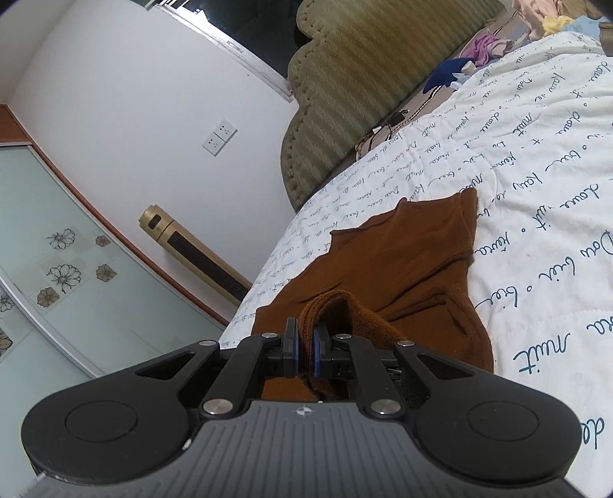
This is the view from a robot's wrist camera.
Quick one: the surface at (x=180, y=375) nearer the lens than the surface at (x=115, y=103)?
Yep.
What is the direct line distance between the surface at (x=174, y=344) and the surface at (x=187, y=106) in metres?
1.143 metres.
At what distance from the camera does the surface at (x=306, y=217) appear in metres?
0.853 metres.
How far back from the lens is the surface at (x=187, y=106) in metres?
1.204 metres.
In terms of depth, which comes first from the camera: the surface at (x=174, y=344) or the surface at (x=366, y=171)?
The surface at (x=366, y=171).
